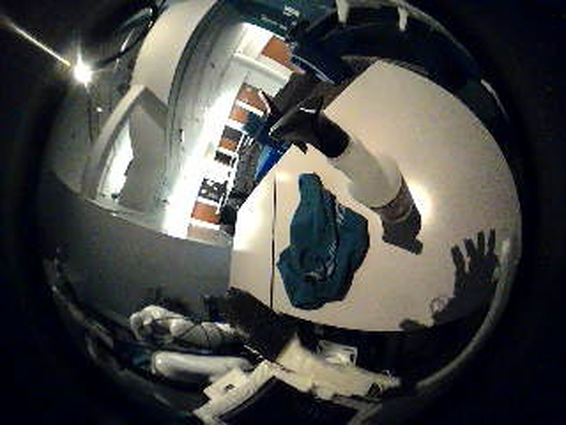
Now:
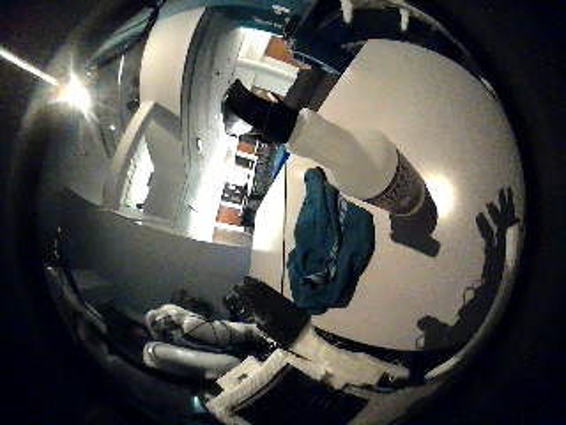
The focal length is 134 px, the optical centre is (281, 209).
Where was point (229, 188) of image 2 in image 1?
[206, 184]
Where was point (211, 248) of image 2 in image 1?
[188, 246]
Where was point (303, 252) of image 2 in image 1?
[300, 251]
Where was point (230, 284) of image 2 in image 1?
[208, 284]
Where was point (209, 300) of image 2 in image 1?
[187, 300]
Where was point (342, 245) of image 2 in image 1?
[339, 245]
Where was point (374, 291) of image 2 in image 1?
[369, 284]
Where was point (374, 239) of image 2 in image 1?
[368, 240]
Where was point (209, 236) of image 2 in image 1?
[184, 233]
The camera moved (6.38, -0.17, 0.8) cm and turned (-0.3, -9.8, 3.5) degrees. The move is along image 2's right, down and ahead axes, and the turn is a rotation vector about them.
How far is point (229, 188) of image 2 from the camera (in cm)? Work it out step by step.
Same point in image 1: (206, 184)
Lens distortion: too large to triangulate
Depth: about 571.3 cm
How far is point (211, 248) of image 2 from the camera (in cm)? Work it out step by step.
Same point in image 1: (188, 246)
Lens distortion: too large to triangulate
Depth: about 199.5 cm
